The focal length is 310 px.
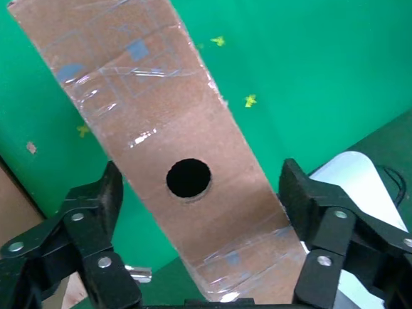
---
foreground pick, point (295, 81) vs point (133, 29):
point (133, 29)
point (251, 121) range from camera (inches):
15.9
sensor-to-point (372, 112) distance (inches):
18.1
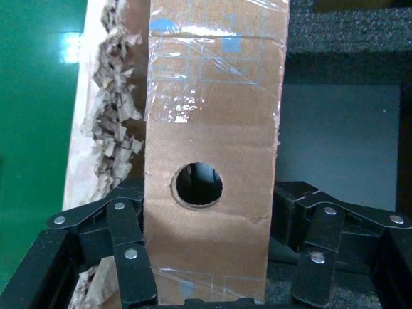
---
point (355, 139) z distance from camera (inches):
13.8
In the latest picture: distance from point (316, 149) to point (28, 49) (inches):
15.1
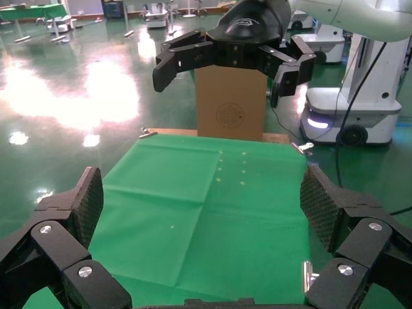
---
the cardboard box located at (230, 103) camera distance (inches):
75.8
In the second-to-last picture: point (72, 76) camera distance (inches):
15.2
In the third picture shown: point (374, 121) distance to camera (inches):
95.2
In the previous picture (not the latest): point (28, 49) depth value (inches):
15.5
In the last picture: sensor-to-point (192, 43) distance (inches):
13.6
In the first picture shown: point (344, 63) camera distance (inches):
16.8
